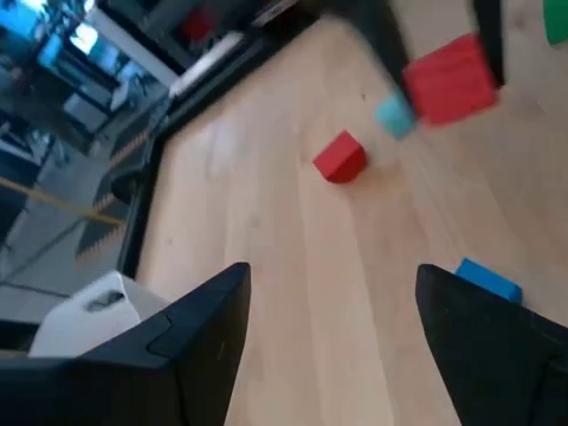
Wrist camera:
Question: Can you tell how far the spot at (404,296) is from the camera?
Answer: 231 millimeters, roughly.

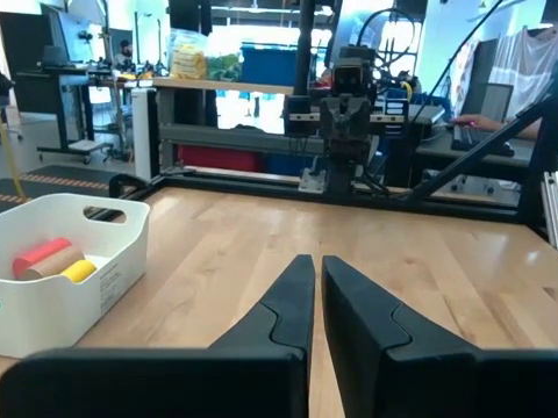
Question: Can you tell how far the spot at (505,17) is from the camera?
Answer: 4386 millimeters, roughly.

